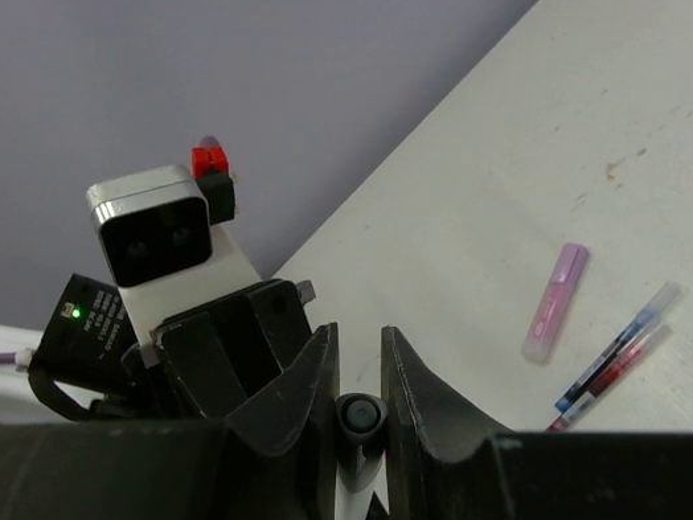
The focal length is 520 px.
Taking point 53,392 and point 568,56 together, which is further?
point 568,56

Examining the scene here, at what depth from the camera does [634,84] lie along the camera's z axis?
53.4 centimetres

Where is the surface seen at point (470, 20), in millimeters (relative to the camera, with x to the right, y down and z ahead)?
(177, -342, 726)

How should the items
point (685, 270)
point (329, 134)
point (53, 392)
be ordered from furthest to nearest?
1. point (329, 134)
2. point (685, 270)
3. point (53, 392)

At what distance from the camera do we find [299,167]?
2.508 ft

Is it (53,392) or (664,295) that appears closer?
(53,392)

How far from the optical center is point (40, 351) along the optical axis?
265 mm

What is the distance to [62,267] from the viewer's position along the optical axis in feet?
2.373

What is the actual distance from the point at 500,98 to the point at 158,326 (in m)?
0.571

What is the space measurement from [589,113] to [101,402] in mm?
538

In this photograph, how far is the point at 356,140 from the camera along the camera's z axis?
30.37 inches

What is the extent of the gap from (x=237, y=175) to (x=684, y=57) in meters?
0.556

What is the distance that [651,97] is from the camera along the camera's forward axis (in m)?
0.514

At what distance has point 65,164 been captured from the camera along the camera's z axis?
0.649 m

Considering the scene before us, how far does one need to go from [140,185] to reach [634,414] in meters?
0.387

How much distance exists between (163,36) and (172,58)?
0.088ft

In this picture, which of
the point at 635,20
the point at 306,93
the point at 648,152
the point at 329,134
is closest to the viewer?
the point at 648,152

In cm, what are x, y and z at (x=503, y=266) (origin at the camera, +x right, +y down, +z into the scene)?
(16.4, 0.7, 53.7)

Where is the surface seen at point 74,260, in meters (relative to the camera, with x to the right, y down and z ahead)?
(-0.373, 0.000, 0.725)

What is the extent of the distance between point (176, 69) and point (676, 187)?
1.837ft

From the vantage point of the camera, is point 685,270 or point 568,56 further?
point 568,56

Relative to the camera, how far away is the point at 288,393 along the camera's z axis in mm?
94

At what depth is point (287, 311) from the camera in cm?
22.5
